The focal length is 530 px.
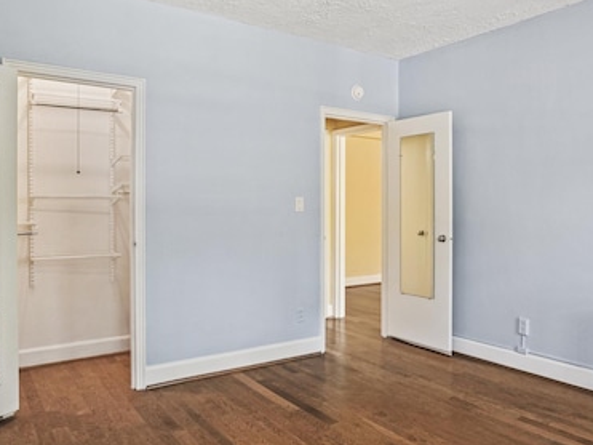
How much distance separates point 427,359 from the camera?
4225mm

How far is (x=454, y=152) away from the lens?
173 inches

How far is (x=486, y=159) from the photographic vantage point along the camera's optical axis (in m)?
4.11

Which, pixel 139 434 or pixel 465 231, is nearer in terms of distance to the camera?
pixel 139 434

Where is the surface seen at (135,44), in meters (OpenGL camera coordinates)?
(-1.07, 1.20, -3.66)

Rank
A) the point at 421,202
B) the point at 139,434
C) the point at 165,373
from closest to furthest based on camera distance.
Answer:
the point at 139,434, the point at 165,373, the point at 421,202

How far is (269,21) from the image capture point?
399 centimetres

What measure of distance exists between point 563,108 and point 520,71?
48 centimetres

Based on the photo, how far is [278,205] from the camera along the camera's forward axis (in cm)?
428

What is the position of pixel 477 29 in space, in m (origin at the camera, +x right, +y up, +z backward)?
(1.44, 1.53, -4.02)

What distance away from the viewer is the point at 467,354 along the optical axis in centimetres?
426

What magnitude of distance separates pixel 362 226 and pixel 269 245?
443cm

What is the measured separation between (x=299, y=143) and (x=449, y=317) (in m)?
1.90

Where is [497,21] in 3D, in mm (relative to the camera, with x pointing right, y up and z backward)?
(1528, 1520, -3825)

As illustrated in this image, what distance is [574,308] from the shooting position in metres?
3.48

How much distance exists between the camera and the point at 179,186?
383cm

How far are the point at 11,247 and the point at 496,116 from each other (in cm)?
345

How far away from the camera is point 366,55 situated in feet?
15.5

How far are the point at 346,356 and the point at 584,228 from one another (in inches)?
83.5

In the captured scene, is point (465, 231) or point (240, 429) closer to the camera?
point (240, 429)

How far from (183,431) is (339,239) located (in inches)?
128

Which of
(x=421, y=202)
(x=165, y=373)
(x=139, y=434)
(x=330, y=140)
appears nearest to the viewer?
(x=139, y=434)

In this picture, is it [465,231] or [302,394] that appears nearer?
[302,394]
